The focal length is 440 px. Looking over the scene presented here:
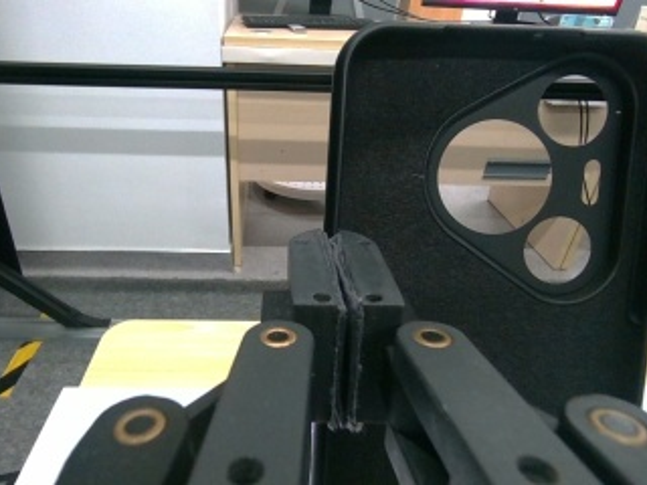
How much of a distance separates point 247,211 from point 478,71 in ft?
5.86

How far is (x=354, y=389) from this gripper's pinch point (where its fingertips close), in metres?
0.04

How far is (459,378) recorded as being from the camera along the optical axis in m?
0.07

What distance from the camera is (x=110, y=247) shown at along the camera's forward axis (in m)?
1.41

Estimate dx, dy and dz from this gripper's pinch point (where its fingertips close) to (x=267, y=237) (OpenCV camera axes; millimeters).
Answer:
(-221, -28, 1602)

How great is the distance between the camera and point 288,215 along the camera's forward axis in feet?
6.16

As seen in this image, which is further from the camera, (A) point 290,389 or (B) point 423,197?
(B) point 423,197

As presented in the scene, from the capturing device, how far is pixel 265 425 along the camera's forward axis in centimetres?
5.3

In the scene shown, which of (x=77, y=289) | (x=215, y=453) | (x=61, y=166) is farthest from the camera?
(x=77, y=289)

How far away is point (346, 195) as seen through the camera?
0.15 meters

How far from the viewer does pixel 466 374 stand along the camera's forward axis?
2.58 inches

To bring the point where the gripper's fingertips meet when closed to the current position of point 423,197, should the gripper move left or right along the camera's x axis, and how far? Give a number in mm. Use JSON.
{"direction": "right", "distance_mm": 34}

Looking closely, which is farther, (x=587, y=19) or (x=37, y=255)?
(x=587, y=19)

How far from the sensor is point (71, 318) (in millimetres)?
1191

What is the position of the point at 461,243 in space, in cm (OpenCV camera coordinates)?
(4.8, 0.0, 15.8)

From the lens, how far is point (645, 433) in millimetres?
57

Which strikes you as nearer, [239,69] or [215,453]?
[215,453]

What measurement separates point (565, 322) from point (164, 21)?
3.861 ft

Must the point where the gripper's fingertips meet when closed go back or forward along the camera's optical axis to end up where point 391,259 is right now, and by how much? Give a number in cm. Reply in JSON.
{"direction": "forward", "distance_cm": 4.2}

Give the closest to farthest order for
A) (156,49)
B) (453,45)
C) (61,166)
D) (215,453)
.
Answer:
1. (215,453)
2. (453,45)
3. (156,49)
4. (61,166)

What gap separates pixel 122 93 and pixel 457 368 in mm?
1295

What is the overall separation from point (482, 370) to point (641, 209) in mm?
130

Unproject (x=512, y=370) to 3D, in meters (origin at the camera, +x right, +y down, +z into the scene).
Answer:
(0.069, 0.048, 0.169)

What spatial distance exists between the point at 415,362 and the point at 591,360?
13.4cm

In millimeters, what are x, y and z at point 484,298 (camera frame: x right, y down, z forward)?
(58, 20, 165)

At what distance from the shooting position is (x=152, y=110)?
46.59 inches

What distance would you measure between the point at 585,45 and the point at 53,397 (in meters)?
1.25
